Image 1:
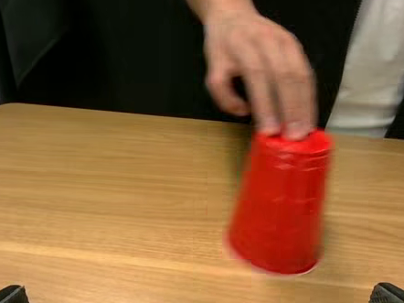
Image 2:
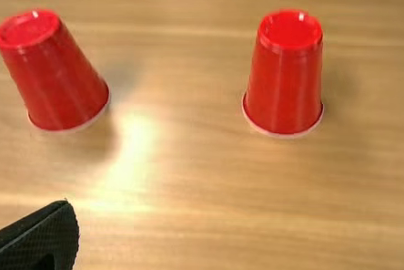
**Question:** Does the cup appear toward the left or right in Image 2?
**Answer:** left

